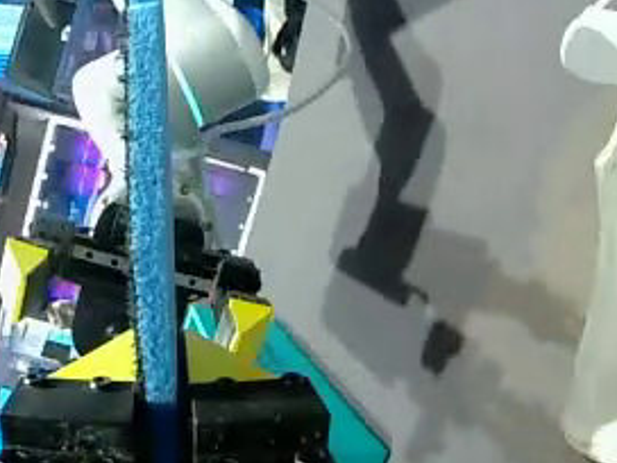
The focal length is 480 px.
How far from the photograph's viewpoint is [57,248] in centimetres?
23.2

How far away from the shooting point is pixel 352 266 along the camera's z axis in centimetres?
59.6

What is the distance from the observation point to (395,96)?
1.900ft

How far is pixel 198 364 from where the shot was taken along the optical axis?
0.314 feet

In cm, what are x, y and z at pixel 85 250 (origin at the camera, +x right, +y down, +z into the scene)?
(-12.1, 1.3, 24.4)

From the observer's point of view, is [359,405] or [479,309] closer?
[479,309]

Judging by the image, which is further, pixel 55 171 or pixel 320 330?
pixel 55 171

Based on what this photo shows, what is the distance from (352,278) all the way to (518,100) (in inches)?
11.51

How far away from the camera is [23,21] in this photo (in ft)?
6.560

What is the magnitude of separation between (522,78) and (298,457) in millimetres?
395

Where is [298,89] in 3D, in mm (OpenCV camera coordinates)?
(-15, -277, 921)

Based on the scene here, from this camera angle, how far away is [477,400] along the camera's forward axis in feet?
1.175

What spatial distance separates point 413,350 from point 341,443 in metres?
0.109

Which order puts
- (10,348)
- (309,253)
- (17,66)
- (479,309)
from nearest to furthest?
(479,309)
(309,253)
(17,66)
(10,348)

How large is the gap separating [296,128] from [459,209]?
514mm

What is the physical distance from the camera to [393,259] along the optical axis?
519 mm

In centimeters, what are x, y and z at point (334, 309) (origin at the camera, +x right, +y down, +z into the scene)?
(3.5, 9.9, 60.6)

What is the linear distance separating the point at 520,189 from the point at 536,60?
4.33 inches

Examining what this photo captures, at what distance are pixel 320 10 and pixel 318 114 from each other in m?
0.239

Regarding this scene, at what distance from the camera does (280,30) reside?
1664 mm

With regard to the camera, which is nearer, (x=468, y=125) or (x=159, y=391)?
(x=159, y=391)

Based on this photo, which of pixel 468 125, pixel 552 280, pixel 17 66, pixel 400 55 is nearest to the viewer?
pixel 552 280

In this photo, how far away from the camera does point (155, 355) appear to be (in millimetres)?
82
